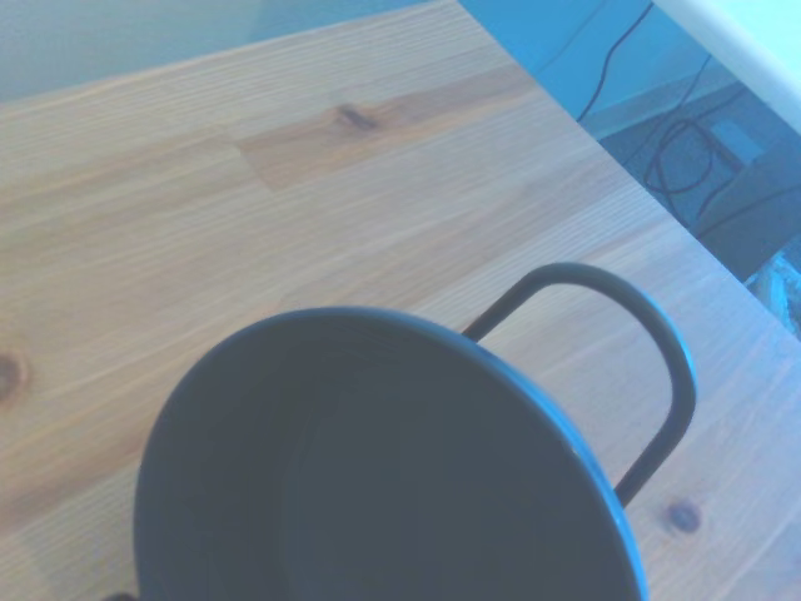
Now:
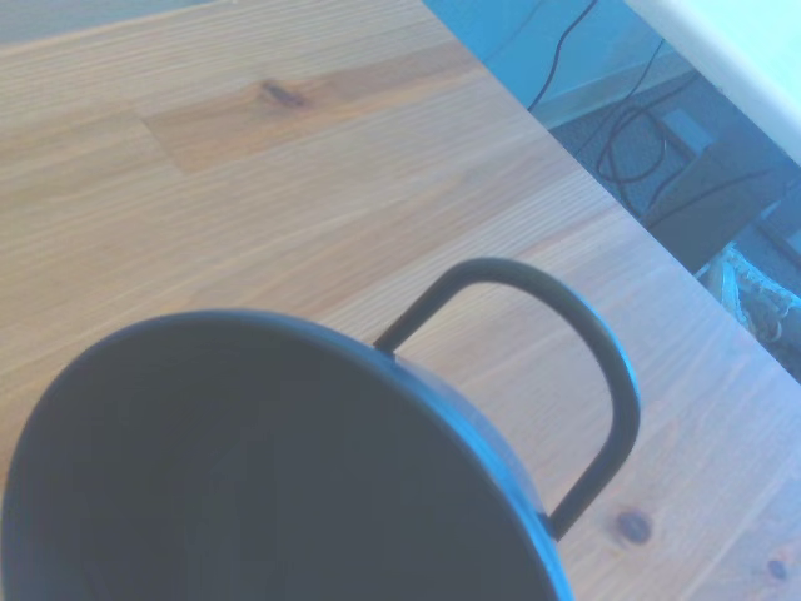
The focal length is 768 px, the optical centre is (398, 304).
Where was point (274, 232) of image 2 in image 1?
[352, 243]
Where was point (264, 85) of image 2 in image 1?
[341, 110]
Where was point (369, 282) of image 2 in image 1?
[437, 288]
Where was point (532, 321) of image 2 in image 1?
[588, 325]
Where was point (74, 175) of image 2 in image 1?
[178, 193]
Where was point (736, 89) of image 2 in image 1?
[784, 105]
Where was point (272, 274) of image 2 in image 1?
[350, 281]
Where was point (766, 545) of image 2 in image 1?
out of view
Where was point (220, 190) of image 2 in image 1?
[304, 205]
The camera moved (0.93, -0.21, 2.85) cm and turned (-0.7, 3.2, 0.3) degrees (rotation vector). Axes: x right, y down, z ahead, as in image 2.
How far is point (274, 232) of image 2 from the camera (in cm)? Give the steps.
Same point in image 1: (352, 243)
Lens distortion: small
Without the rotation = (352, 243) rotated by (0.7, -3.2, -0.3) degrees = (308, 234)
Shift in x = 308 - 274 = 34 px
Pixels from centre = 308 - 398 = -90 px
Depth = (focal length × move right - pixels from centre × move ahead) / shift = (768 × 0.93 - (-90) × 2.85) / 34 = (714.24 - (-256.5)) / 34 = 970.74 / 34 = 28.6 cm
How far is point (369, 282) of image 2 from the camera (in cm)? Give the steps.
Same point in image 1: (437, 288)
Lens distortion: small
Without the rotation = (437, 288) rotated by (0.7, -3.2, -0.3) degrees = (394, 279)
Shift in x = 394 - 369 = 25 px
Pixels from centre = 394 - 398 = -4 px
Depth = (focal length × move right - pixels from centre × move ahead) / shift = (768 × 0.93 - (-4) × 2.85) / 25 = (714.24 - (-11.4)) / 25 = 725.64 / 25 = 29.0 cm
